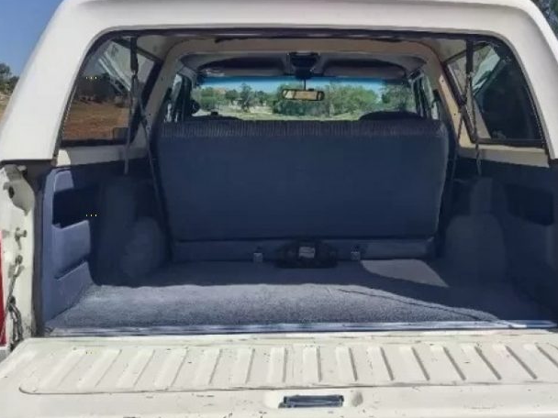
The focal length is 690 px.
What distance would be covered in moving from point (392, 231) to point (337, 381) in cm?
193

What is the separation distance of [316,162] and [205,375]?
187 centimetres

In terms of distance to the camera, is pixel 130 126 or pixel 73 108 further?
pixel 130 126

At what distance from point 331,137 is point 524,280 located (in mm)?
1320

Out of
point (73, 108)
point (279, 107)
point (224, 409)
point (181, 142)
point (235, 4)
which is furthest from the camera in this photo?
point (279, 107)

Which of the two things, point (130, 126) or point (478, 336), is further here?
point (130, 126)

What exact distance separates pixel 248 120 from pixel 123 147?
70cm

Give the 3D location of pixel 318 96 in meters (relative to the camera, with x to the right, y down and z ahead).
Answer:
(0.26, -0.73, 4.49)

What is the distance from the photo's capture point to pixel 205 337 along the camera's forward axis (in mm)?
2436

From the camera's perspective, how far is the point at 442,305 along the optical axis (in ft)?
9.20

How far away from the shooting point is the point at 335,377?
6.71ft

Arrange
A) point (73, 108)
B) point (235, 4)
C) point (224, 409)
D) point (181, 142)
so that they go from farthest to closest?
point (181, 142)
point (73, 108)
point (235, 4)
point (224, 409)

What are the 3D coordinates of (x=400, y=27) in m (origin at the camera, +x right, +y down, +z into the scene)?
(0.41, -0.62, 2.32)

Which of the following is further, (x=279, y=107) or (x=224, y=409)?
(x=279, y=107)

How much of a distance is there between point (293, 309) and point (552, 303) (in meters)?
1.01

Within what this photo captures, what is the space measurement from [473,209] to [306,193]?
91 cm

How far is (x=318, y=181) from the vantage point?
12.3 feet

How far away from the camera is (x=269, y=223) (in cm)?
382

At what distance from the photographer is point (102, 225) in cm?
331

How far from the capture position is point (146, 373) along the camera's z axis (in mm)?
2107

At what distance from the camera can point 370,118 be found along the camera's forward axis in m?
4.00

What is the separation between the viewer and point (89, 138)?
346cm

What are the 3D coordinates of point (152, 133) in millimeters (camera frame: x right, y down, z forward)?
(-710, -428, 3983)
